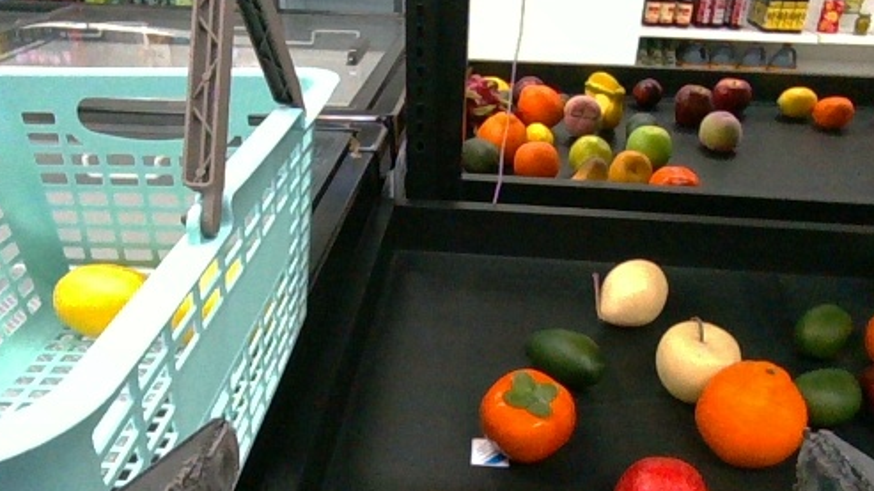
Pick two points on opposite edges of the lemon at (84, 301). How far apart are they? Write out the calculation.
Actual span ≈ 5.9 cm
Opposite edges: (64, 325), (117, 265)
Apparent span = √((117 - 64)² + (325 - 265)²) = 80 px
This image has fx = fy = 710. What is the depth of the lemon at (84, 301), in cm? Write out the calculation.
Distance from the camera = focal length · actual span / apparent span = 710 · 5.9 / 80 = 52.4 cm
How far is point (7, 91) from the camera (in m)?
0.504
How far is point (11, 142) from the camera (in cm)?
51.7
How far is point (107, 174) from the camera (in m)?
0.526
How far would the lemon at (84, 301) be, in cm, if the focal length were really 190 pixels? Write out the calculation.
Distance from the camera = focal length · actual span / apparent span = 190 · 5.9 / 80 = 14.0 cm
